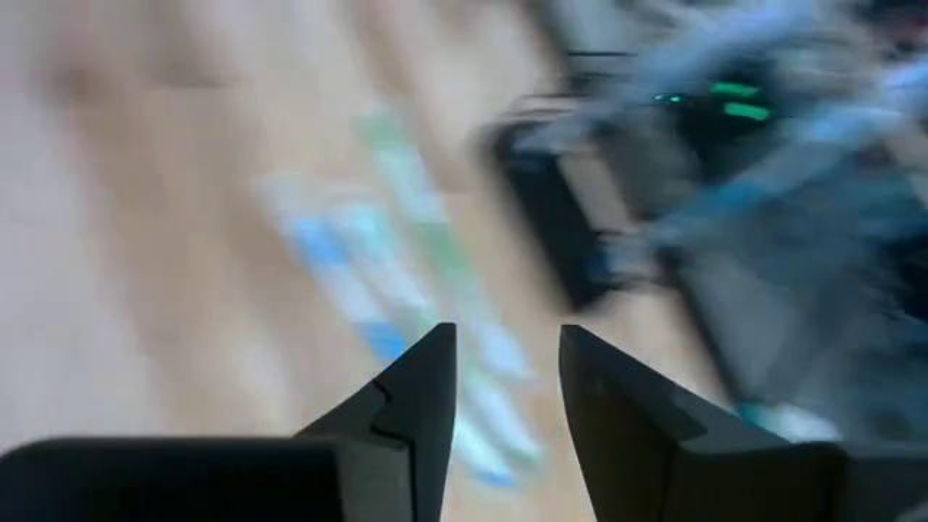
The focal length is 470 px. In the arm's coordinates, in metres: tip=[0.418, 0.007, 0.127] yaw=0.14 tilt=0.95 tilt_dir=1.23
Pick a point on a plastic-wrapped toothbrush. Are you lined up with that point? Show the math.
Plastic-wrapped toothbrush: at (395, 150)
Where the gripper would land, going straight down: (317, 415)
Gap right in the image: about 0.027 m
Gap up in the image: about 0.167 m
Image right, in the arm's axes = (cos(yaw), sin(yaw)) = (cos(0.14), sin(0.14)) = (0.990, 0.140)
Image up, in the arm's axes = (-sin(yaw), cos(yaw)) = (-0.140, 0.990)
Move = gap right * image right + gap up * image up = 0.027 * (0.990, 0.140) + 0.167 * (-0.140, 0.990) = (0.003, 0.169) m
Target = tip + move = (0.418, 0.007) + (0.003, 0.169) = (0.421, 0.176) m
Length of the move = sqrt(0.003^2 + 0.169^2) = 0.169 m
Lined up (within 0.02 m)? 0.169 >= 0.02, so no
